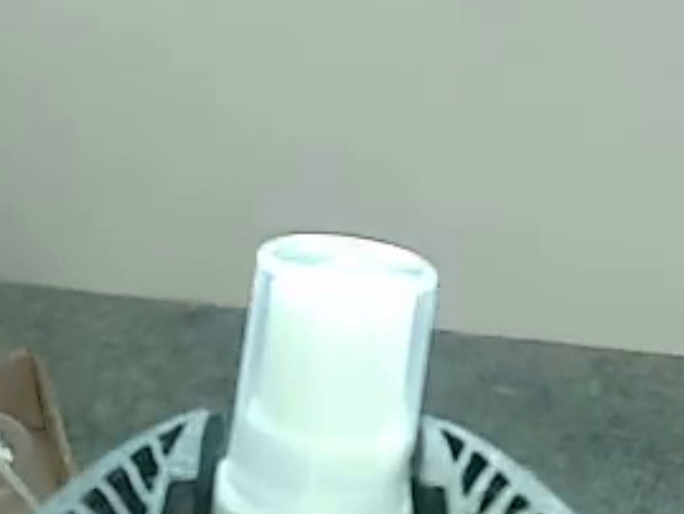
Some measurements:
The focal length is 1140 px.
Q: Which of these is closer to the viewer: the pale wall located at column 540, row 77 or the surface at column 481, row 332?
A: The pale wall located at column 540, row 77
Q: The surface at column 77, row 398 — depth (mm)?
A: About 551 millimeters
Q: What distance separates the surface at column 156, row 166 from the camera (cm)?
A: About 57.1 centimeters
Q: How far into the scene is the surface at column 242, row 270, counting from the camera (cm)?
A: About 59.0 centimeters
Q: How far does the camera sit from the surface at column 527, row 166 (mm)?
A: About 512 millimeters
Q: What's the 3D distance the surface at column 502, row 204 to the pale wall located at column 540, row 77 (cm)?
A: About 6.7 centimeters
